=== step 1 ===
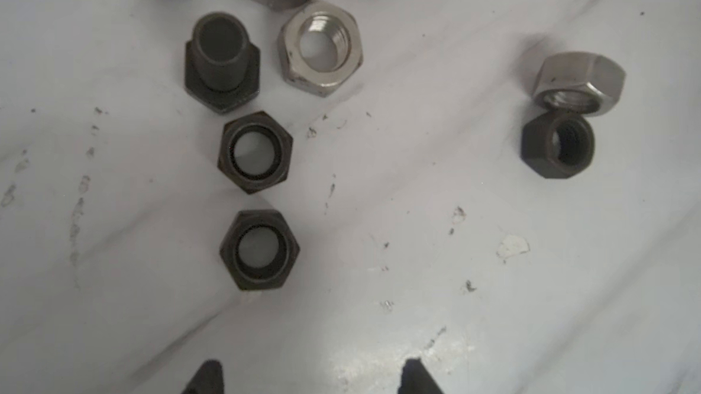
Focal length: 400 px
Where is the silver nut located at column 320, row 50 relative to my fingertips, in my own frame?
0.004 m right, 0.058 m up, 0.070 m forward
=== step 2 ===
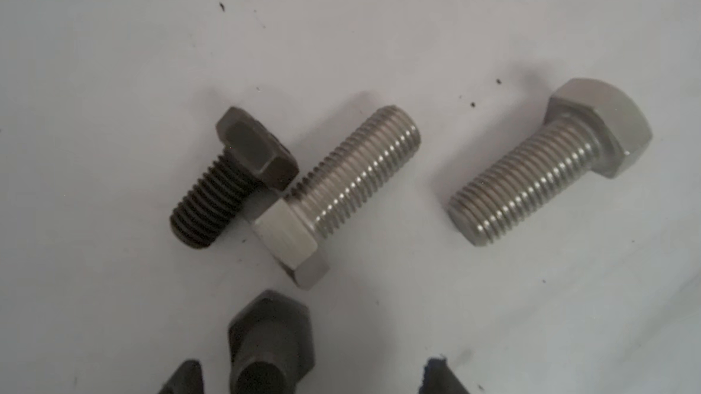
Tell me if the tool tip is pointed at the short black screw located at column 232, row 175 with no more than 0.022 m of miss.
Nope
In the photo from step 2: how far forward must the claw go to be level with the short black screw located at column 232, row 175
Roughly 0.028 m
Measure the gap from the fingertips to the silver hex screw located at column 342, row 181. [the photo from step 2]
Roughly 0.047 m
